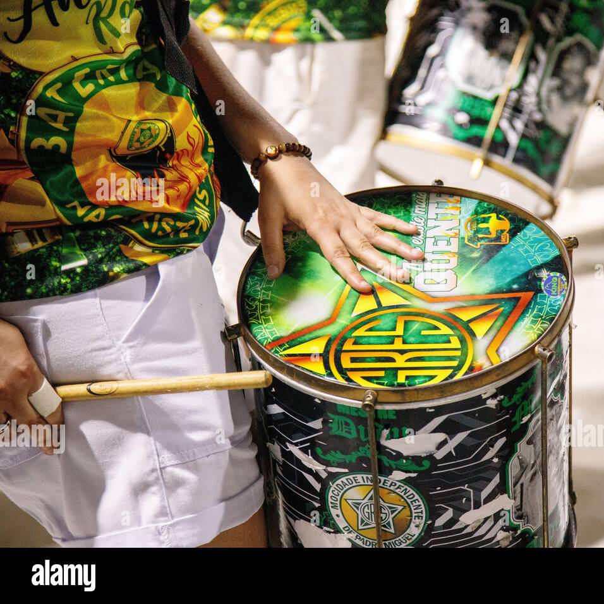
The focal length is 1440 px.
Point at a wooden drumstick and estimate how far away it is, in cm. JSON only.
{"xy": [164, 386], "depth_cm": 132.0}
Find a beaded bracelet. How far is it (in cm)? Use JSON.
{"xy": [276, 153], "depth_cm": 151.8}
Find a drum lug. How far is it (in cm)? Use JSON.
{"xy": [374, 459], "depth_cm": 134.9}
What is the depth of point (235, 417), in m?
1.438
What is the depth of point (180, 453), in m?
1.380
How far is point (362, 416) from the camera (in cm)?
133.6
